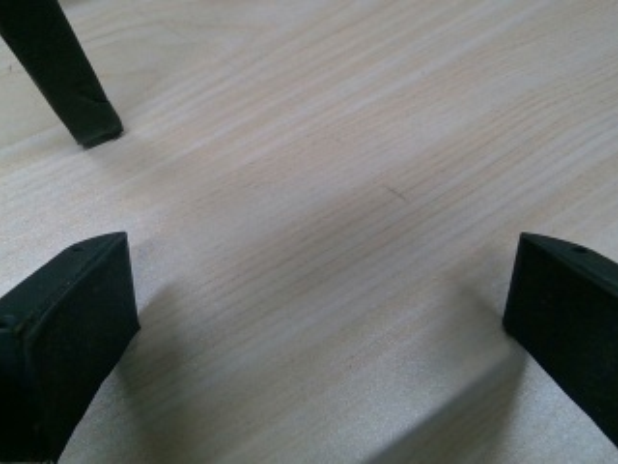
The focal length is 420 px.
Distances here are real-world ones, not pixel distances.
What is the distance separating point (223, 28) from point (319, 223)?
0.343 feet

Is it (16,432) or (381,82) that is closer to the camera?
(16,432)

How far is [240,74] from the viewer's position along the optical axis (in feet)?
0.559

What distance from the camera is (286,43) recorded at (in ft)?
0.592

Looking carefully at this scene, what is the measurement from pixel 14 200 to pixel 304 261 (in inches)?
4.02

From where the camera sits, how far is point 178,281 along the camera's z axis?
13.0 cm

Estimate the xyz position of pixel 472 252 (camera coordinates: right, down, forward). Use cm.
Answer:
(5.4, 0.7, 14.2)

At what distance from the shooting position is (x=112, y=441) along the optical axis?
0.090 metres

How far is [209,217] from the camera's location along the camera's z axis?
140 millimetres

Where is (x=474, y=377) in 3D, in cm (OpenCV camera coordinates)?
(4.7, 4.2, 12.4)

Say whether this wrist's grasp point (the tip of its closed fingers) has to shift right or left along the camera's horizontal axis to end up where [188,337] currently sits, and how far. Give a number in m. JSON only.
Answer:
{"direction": "left", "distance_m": 0.038}

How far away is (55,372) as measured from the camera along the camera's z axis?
0.067m

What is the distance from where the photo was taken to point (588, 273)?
3.08 inches

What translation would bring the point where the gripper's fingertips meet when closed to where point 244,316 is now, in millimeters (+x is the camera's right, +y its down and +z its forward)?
(-22, 18, 13)

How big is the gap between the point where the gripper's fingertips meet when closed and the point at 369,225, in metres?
0.036

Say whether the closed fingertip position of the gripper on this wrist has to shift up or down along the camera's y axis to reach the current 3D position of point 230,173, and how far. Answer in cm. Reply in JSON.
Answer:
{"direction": "up", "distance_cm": 2.9}

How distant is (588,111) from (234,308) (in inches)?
6.30

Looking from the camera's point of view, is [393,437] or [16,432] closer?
[16,432]

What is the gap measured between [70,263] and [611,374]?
0.101 meters

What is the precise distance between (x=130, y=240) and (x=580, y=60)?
20.0 cm

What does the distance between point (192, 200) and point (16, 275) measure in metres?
0.057

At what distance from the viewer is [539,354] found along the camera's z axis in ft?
0.304

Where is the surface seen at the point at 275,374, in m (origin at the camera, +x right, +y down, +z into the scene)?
(-0.010, 0.041, 0.120)

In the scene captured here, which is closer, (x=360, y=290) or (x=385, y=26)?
(x=360, y=290)

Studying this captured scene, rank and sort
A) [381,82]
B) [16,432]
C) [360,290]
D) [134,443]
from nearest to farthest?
[16,432], [134,443], [360,290], [381,82]

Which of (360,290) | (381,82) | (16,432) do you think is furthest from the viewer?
(381,82)

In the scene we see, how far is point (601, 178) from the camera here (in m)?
0.159
